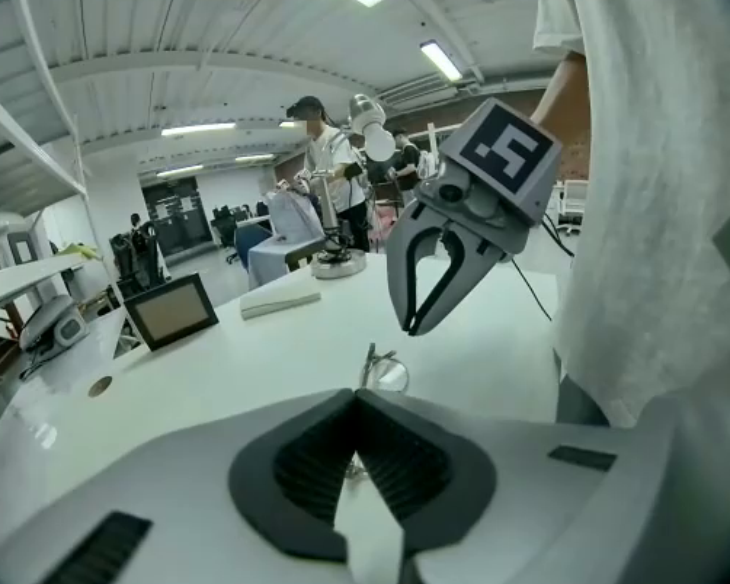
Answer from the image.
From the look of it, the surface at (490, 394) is nineteen centimetres from the camera.
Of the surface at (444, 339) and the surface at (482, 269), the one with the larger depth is the surface at (444, 339).
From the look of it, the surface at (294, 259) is one hundred thirty-three centimetres from the camera.
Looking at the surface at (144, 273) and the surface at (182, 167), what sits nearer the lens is the surface at (144, 273).
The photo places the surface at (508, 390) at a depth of nineteen centimetres.
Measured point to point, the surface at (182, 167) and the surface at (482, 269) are six hundred thirteen centimetres apart.
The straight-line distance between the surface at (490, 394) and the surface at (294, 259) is one hundred thirty centimetres.
